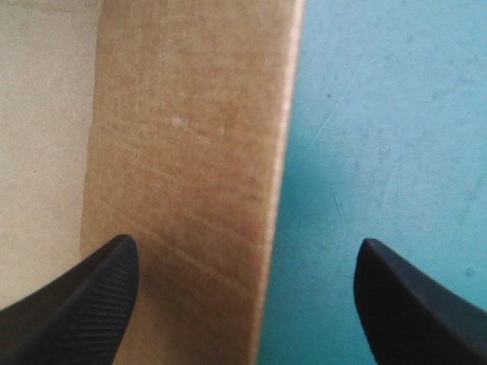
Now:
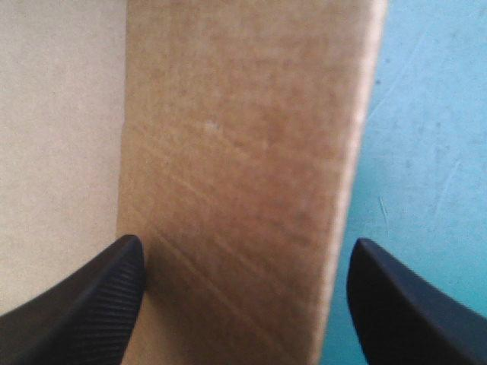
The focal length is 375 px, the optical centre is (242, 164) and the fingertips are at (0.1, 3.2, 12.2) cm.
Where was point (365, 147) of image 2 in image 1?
[321, 150]
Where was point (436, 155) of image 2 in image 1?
[379, 157]
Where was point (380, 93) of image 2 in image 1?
[331, 105]
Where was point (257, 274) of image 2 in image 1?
[218, 231]
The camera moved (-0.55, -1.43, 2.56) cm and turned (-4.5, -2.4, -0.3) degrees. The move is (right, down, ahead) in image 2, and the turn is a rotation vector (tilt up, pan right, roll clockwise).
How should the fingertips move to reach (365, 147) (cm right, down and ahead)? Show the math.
In image 1: (321, 150)
Lens distortion: small
Without the rotation = (321, 150) rotated by (4.5, 2.4, 0.3) degrees = (338, 121)
Disparity in x = 338 − 365 = -27 px
Pixels from centre = 338 − 242 = 96 px
Depth = (focal length × move right − pixels from centre × move ahead) ÷ disparity = (375 × (-0.55) − 96 × 2.56) ÷ (-27) = (-206.25 − 245.76) ÷ (-27) = -452.01 ÷ (-27) = 16.7 cm
Right of the camera = (x − centre x) × depth ÷ focal length = (365 − 242) × 16.7 ÷ 375 = 5.5 cm
Down from the camera = (y − centre y) × depth ÷ focal length = (147 − 164) × 16.7 ÷ 375 = -0.8 cm
From the fingertips = (right, down, depth) − fingertips = (5.5, -0.8, 16.7) − (0.1, 3.2, 12.2) = (5.4, -4.0, 4.5) cm
Between the fingers? no
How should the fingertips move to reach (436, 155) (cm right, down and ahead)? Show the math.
In image 1: (379, 157)
Lens distortion: small
Without the rotation = (379, 157) rotated by (4.5, 2.4, 0.3) degrees = (398, 128)
Disparity in x = 398 − 436 = -38 px
Pixels from centre = 398 − 242 = 156 px
Depth = (focal length × move right − pixels from centre × move ahead) ÷ disparity = (375 × (-0.55) − 156 × 2.56) ÷ (-38) = (-206.25 − 399.36) ÷ (-38) = -605.61 ÷ (-38) = 15.9 cm
Right of the camera = (x − centre x) × depth ÷ focal length = (436 − 242) × 15.9 ÷ 375 = 8.2 cm
Down from the camera = (y − centre y) × depth ÷ focal length = (155 − 164) × 15.9 ÷ 375 = -0.4 cm
From the fingertips = (right, down, depth) − fingertips = (8.2, -0.4, 15.9) − (0.1, 3.2, 12.2) = (8.1, -3.6, 3.7) cm
Between the fingers? no
